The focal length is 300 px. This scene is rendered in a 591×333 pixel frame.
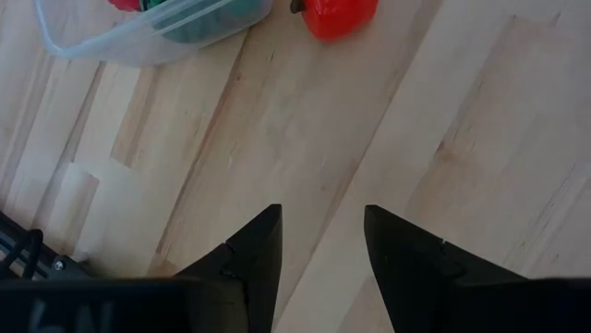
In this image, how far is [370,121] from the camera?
0.787 ft

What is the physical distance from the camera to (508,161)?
0.217 meters

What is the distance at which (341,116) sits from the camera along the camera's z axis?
246mm

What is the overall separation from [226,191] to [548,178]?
255 mm

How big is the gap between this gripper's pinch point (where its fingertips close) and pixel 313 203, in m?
0.145

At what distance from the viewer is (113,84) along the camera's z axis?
0.307 metres

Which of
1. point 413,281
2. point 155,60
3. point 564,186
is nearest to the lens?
point 413,281

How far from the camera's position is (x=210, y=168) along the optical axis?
279mm

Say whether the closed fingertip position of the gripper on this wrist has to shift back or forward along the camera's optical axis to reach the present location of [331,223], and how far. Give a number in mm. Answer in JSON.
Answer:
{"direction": "forward", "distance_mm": 141}

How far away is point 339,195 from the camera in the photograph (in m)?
0.248

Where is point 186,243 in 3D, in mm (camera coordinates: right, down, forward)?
(-107, 72, 288)

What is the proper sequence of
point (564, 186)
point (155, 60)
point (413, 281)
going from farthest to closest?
point (155, 60) > point (564, 186) > point (413, 281)

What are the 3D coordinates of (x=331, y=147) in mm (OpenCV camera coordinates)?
(28, -18, 249)

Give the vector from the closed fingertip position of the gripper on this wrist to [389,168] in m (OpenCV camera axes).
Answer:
(0.063, -0.019, 0.128)

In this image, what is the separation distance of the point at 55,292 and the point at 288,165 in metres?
0.226

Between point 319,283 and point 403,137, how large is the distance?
0.460ft

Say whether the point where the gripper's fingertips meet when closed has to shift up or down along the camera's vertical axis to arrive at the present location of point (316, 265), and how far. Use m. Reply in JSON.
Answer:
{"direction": "down", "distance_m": 0.064}

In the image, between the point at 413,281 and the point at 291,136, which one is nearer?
the point at 413,281

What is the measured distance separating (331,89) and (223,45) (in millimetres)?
109

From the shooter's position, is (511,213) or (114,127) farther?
(114,127)

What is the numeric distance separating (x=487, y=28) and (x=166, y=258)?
0.339 metres

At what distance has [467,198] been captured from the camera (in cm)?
22.5

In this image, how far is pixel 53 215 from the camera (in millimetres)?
335

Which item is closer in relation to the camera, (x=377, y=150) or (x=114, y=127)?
(x=377, y=150)

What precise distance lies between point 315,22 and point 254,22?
6.9cm

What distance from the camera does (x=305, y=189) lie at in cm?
25.6

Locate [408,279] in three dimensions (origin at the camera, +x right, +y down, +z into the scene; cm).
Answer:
(2.8, 2.8, 7.5)
